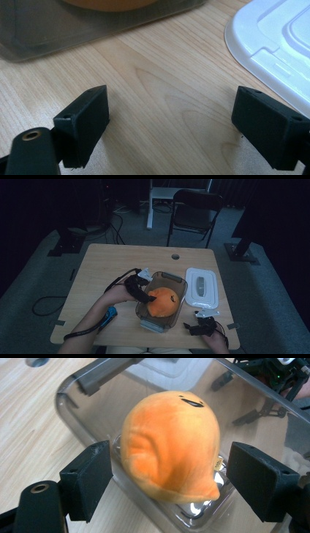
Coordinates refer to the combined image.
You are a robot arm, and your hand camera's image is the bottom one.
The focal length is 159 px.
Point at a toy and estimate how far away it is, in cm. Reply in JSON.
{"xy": [172, 442], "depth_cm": 15.2}
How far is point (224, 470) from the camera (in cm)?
25.5
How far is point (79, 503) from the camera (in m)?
0.068
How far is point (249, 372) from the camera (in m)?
0.261
